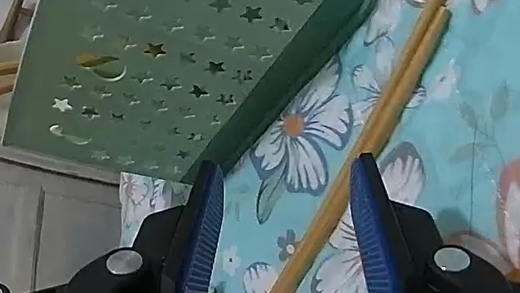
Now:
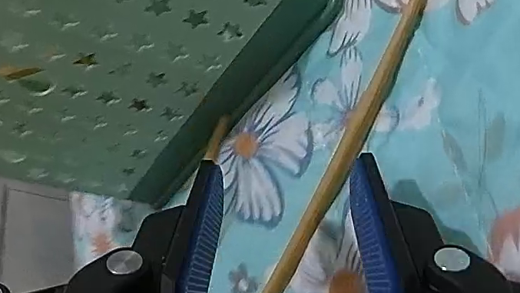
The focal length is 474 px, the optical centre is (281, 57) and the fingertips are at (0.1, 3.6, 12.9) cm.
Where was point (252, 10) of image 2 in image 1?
[299, 7]
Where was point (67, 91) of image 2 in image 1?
[135, 78]
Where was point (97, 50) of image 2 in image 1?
[166, 40]
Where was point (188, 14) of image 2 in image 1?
[245, 10]
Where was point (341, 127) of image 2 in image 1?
[377, 104]
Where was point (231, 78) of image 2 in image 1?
[281, 66]
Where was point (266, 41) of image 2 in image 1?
[312, 34]
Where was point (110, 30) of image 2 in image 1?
[178, 23]
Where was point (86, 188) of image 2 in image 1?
[143, 170]
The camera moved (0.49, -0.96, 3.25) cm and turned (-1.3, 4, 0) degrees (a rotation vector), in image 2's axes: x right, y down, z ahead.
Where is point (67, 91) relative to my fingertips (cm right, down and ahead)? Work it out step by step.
Match in image 1: (135, 78)
Lens distortion: too large to triangulate
Depth: about 19.4 cm
Right of the camera: about -9.5 cm
Down from the camera: about 1.5 cm
From the fingertips = (right, down, depth) - fingertips = (-9.5, 1.5, 19.4) - (0.1, 3.6, 12.9) = (-9.6, -2.1, 6.5) cm
Is that point where the fingertips would close? no
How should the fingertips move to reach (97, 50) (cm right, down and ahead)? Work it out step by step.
Match in image 1: (166, 40)
Lens distortion: too large to triangulate
Depth: about 18.2 cm
Right of the camera: about -7.4 cm
Down from the camera: about -0.3 cm
From the fingertips = (right, down, depth) - fingertips = (-7.4, -0.3, 18.2) - (0.1, 3.6, 12.9) = (-7.5, -3.9, 5.3) cm
Is that point where the fingertips would close? no
